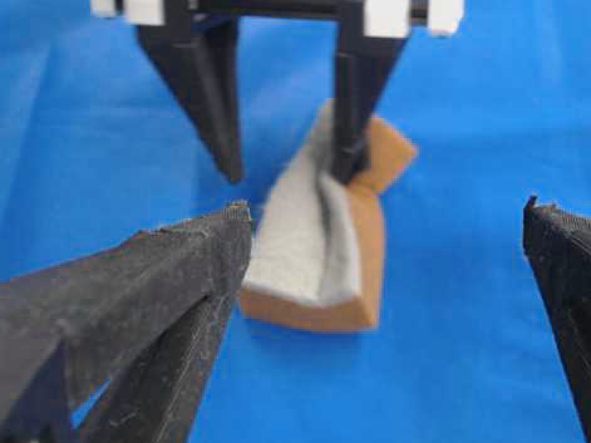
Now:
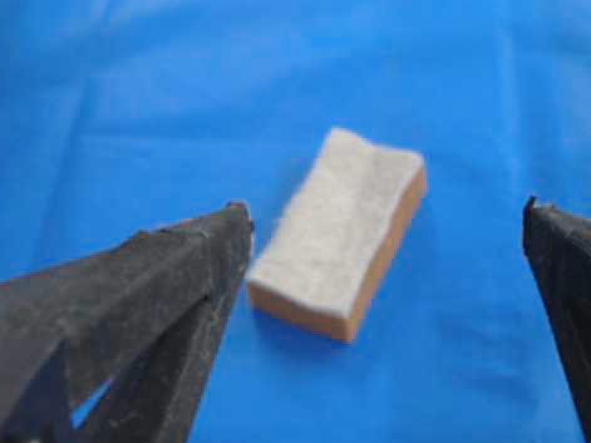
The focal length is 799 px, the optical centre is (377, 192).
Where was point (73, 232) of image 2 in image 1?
[37, 229]
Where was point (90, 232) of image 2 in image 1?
[57, 228]
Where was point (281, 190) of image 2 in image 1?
[271, 166]
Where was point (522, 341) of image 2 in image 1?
hidden
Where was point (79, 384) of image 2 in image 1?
on the gripper
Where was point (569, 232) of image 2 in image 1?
on the gripper
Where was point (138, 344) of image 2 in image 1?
on the gripper
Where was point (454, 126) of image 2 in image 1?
[469, 79]
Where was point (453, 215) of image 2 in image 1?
[470, 187]
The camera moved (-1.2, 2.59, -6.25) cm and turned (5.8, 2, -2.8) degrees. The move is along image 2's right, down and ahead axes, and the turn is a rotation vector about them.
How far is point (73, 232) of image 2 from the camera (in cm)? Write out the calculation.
Same point in image 1: (37, 229)
Lens distortion: small
With the camera's turn undone = (37, 229) rotated by (-5.8, -2, 2.8) degrees = (-3, 294)
Parallax in x = -3 − 73 = -76 px
Pixels from centre = -3 − 377 = -380 px
Depth = (focal length × move right − pixels from centre × move ahead) ÷ parallax = (799 × (-1.2) − (-380) × (-6.25)) ÷ (-76) = (-958.8 − 2375) ÷ (-76) = -3333.8 ÷ (-76) = 43.9 cm
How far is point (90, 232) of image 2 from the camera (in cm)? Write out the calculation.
Same point in image 1: (57, 228)
Lens distortion: small
With the camera's turn undone = (57, 228) rotated by (-5.8, -2, 2.8) degrees = (18, 294)
Parallax in x = 18 − 90 = -72 px
Pixels from centre = 18 − 377 = -359 px
Depth = (focal length × move right − pixels from centre × move ahead) ÷ parallax = (799 × (-1.2) − (-359) × (-6.25)) ÷ (-72) = (-958.8 − 2243.75) ÷ (-72) = -3202.55 ÷ (-72) = 44.5 cm
